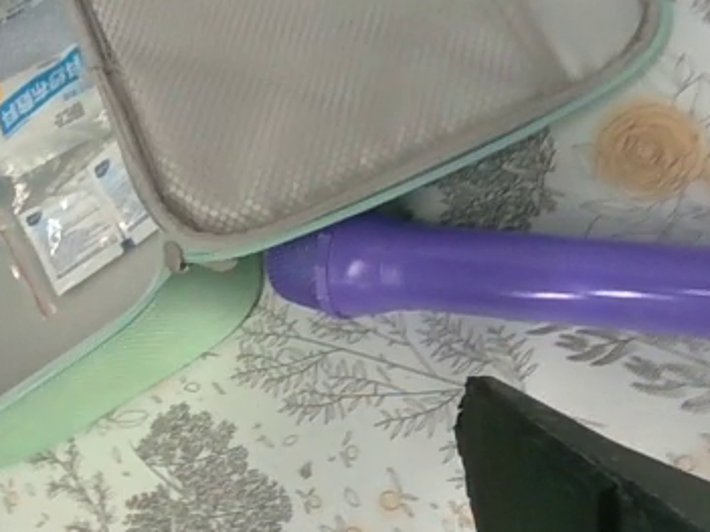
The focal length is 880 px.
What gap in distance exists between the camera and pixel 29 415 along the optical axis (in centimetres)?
39.5

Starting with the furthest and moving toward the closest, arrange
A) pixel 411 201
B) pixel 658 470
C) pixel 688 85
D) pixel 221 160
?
pixel 411 201 > pixel 688 85 > pixel 221 160 > pixel 658 470

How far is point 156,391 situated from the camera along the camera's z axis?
1.429 ft

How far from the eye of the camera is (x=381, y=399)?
0.39 meters

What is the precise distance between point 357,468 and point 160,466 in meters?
0.10

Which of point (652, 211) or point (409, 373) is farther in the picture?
point (409, 373)

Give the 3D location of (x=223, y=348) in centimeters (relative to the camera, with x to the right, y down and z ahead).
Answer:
(-6.5, 4.1, 42.5)

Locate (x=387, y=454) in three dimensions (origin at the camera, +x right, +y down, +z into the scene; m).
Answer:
(0.013, 0.082, 0.386)

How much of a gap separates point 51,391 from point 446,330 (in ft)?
0.58

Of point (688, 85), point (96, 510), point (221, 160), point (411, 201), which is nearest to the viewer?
point (221, 160)

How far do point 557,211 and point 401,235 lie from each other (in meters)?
0.07

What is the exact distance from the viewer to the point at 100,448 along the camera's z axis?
443mm

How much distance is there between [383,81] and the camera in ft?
1.17

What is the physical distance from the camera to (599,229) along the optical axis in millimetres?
369

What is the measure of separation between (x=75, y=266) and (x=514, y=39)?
0.24 m

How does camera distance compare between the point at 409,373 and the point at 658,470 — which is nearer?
the point at 658,470

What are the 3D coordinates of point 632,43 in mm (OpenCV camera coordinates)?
(104, -85, 358)

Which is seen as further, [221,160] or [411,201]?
[411,201]

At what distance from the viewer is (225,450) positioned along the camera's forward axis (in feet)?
1.36

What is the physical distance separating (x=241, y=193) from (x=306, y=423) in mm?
121

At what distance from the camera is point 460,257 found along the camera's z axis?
347 millimetres

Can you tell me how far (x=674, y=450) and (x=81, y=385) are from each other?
246 mm

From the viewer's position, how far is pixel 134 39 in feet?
1.20
